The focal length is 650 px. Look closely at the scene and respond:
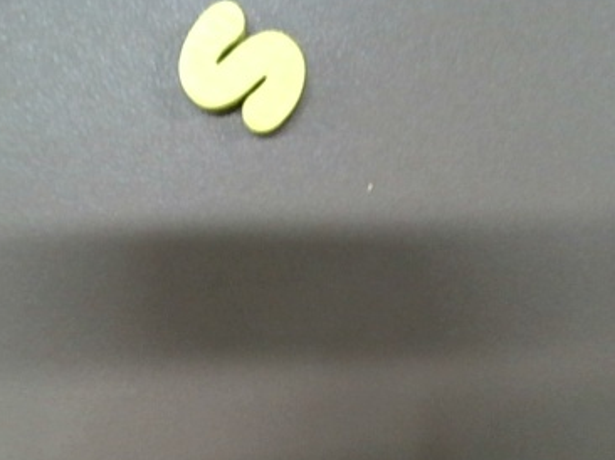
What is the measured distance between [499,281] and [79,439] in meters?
0.099

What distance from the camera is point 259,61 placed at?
12.8cm

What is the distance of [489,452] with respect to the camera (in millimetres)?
149

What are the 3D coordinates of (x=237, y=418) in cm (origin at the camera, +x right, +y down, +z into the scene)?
(-1.6, 4.2, 14.2)

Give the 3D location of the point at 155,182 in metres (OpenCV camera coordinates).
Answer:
(-0.032, -0.010, 0.135)

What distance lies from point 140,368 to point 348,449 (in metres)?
0.050

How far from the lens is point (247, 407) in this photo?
142mm

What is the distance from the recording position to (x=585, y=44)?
14.2cm

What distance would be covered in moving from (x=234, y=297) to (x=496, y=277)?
58 mm

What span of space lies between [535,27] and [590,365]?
7.5 cm

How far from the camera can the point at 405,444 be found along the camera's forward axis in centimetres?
14.6

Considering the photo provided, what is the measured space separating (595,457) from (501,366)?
0.110 feet

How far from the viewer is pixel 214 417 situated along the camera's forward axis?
141 millimetres

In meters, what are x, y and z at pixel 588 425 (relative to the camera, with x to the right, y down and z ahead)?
(0.065, 0.046, 0.151)

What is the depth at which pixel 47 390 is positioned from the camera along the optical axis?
0.136 metres

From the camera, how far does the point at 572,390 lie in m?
0.150

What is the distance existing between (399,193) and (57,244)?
7.3 centimetres

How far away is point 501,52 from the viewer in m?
0.140
